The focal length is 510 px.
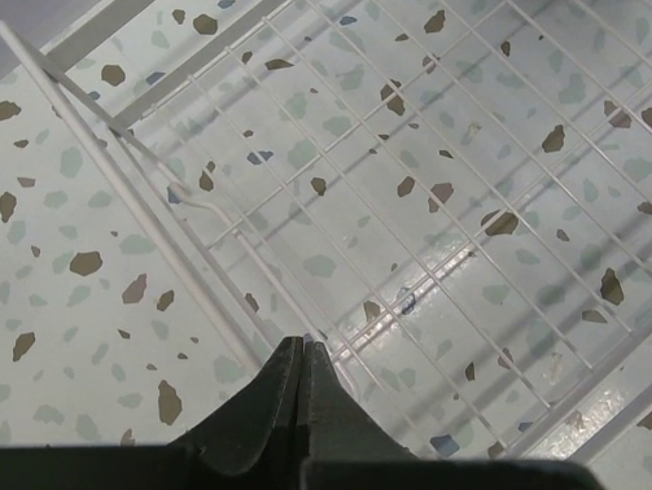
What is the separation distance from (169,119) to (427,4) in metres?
0.18

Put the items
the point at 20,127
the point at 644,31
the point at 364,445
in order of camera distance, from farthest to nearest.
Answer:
1. the point at 20,127
2. the point at 644,31
3. the point at 364,445

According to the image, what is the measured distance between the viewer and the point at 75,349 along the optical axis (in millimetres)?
302

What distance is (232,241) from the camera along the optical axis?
0.31 m

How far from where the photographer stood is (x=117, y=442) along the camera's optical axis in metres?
0.29

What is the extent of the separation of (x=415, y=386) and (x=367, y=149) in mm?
144

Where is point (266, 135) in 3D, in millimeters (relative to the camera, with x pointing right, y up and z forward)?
(-38, 69, 323)

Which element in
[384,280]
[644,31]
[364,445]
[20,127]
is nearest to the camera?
[364,445]

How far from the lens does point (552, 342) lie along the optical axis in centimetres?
27.4

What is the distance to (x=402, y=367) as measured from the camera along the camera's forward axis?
0.28m

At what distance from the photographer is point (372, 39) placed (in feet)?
1.09

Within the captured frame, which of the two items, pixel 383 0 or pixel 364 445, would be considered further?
pixel 383 0

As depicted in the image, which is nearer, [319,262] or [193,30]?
[319,262]

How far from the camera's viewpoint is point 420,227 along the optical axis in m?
0.30

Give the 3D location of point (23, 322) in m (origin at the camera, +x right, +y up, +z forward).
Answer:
(-0.187, -0.048, 0.310)

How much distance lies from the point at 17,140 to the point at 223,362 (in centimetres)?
20.8

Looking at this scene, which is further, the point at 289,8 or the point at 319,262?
the point at 289,8

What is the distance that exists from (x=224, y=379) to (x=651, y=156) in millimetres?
281

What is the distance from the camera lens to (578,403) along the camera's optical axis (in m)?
0.26

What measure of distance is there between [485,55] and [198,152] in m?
0.19

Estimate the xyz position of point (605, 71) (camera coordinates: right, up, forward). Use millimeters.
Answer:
(172, 106, 310)

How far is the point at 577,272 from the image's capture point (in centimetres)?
28.2

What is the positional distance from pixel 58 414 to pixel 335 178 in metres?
0.22
